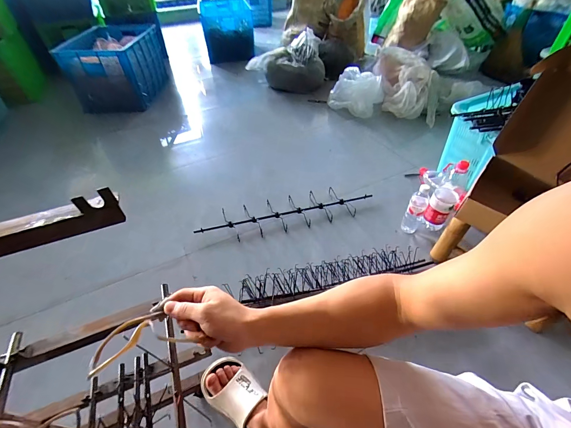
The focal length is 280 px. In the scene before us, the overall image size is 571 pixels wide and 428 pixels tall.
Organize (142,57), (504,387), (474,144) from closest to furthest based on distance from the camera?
(504,387), (474,144), (142,57)

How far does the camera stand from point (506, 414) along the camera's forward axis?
0.33 metres

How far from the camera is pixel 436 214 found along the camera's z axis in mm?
960

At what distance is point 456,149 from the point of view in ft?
3.37

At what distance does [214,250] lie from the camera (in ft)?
3.14

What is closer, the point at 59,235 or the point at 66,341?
the point at 59,235

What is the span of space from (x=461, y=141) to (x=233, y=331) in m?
1.04

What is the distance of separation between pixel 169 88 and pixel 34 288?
4.606 feet

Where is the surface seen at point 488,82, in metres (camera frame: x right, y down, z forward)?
(1.228, -0.796, 1.690)

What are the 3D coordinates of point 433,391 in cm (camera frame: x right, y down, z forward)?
(17.8, 21.4, 33.7)

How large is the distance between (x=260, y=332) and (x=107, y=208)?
223 mm

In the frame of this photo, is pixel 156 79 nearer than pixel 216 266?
No

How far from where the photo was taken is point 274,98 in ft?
5.39

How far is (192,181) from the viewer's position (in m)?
1.32

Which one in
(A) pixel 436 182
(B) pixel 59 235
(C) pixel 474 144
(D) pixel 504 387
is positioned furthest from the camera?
(A) pixel 436 182

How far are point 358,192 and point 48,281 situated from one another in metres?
1.12

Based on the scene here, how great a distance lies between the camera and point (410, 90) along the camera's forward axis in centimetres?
148.9

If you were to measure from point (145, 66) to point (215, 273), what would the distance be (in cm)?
144.2

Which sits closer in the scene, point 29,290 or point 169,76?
point 29,290

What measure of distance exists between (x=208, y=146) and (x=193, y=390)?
3.346 ft

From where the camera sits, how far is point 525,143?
2.514 feet

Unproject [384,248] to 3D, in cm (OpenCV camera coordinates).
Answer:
(34.5, 11.9, 97.5)

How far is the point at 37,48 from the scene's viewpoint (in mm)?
1979
